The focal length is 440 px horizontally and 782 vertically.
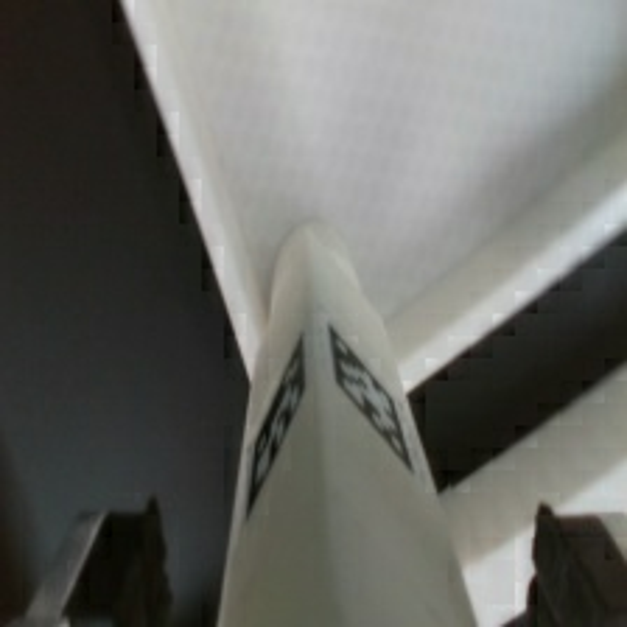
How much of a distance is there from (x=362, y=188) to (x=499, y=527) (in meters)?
0.095

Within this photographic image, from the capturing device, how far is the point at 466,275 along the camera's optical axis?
0.568 feet

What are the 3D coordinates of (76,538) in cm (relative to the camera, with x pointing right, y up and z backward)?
(-4.2, -2.2, -7.7)

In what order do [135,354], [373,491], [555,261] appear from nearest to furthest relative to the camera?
[373,491]
[555,261]
[135,354]

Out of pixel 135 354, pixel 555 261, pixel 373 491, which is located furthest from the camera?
pixel 135 354

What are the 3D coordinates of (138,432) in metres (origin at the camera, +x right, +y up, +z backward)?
(-0.075, -0.029, -0.186)

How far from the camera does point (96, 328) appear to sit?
0.577 feet

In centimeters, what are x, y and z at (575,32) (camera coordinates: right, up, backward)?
(9.4, 5.7, -16.3)

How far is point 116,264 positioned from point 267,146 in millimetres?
64

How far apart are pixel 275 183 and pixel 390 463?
0.100 meters

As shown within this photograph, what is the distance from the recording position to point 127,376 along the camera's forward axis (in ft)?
0.592

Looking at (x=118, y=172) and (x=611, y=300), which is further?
(x=611, y=300)

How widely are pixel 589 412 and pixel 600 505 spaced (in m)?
0.026

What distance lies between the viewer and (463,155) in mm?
169

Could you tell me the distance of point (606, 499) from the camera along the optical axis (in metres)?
0.171

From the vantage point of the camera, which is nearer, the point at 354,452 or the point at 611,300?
the point at 354,452

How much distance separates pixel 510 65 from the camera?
164mm

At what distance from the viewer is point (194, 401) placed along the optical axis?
18.4 cm

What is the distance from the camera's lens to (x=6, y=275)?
170 mm

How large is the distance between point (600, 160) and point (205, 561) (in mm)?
189

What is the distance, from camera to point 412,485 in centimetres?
8.4

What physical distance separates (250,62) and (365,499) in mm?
116

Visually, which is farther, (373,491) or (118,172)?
(118,172)
